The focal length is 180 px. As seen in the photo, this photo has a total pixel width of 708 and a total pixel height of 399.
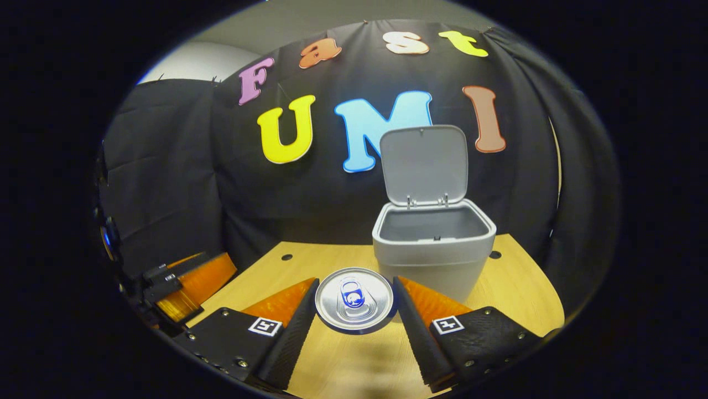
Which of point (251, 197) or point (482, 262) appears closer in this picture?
point (482, 262)

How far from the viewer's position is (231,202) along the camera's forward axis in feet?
2.623

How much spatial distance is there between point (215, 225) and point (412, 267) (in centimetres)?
97.2

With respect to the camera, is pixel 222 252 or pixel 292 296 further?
pixel 222 252

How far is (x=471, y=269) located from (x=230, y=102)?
1.203 meters

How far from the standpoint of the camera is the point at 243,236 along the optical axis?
856 millimetres

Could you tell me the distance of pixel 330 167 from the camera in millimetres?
632

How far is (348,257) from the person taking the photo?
2.138ft

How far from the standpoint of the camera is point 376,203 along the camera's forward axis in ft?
2.081

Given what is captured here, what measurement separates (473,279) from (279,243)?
33.57 inches

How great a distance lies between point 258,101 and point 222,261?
3.162 ft

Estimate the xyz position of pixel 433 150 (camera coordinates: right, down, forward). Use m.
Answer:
(0.166, -0.131, 0.331)

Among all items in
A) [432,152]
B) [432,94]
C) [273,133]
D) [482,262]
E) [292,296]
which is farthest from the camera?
[273,133]

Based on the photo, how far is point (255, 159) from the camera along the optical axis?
692 millimetres

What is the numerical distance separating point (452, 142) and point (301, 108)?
57.9cm

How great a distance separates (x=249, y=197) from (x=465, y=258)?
0.895 m

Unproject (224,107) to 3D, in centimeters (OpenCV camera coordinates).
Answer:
(-73.3, -61.9, 62.9)

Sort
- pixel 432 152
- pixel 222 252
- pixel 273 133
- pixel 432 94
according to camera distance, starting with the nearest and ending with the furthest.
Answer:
pixel 432 152 < pixel 432 94 < pixel 273 133 < pixel 222 252

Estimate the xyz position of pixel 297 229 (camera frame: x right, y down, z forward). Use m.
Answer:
(-0.268, 0.126, 0.775)

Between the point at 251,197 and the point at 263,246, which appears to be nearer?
the point at 251,197

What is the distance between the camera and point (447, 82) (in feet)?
1.387

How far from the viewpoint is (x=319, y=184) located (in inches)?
26.26

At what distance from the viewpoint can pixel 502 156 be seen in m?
0.473
